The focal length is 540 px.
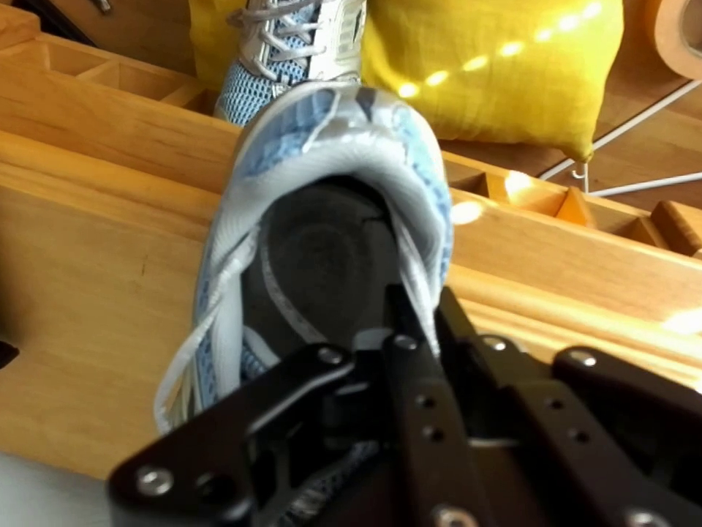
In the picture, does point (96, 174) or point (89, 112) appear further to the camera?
point (89, 112)

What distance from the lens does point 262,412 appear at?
10.0 centimetres

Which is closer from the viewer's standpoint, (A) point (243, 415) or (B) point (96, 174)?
(A) point (243, 415)

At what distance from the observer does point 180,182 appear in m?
0.269

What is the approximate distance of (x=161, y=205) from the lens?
0.768 feet

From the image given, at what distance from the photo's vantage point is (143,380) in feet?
0.952

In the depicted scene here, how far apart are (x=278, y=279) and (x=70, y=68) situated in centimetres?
40.7

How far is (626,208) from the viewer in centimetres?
49.1

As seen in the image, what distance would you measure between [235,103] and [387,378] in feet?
0.934

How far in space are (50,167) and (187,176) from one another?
0.062m

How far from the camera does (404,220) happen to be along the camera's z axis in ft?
0.476

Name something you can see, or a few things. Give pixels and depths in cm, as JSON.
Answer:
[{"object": "top ledge", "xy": [88, 293], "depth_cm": 25.9}]

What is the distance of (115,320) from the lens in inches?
10.51

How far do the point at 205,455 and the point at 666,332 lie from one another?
0.235 metres

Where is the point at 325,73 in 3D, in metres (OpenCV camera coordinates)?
(-0.017, -0.128, 0.362)

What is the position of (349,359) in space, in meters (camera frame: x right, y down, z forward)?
(-0.001, 0.021, 0.120)

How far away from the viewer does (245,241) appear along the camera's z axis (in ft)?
0.480

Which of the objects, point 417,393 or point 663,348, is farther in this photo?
point 663,348
